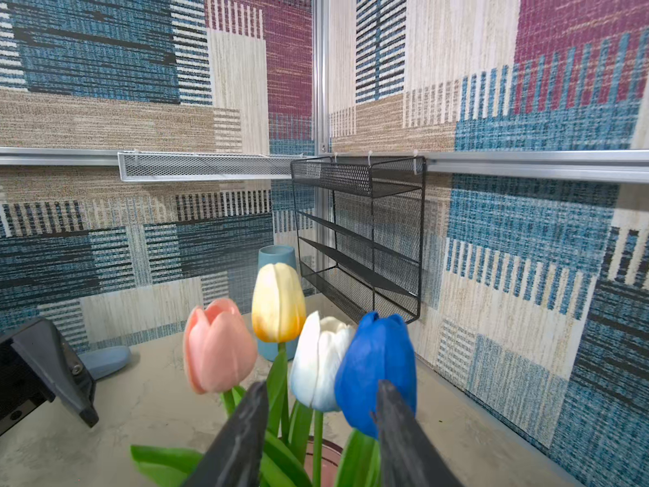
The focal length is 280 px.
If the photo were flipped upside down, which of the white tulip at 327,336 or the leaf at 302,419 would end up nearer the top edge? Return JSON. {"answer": "the leaf"}
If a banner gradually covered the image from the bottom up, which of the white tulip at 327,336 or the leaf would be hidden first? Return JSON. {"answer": "the leaf"}
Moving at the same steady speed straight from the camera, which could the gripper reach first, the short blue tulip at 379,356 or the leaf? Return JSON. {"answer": "the short blue tulip"}
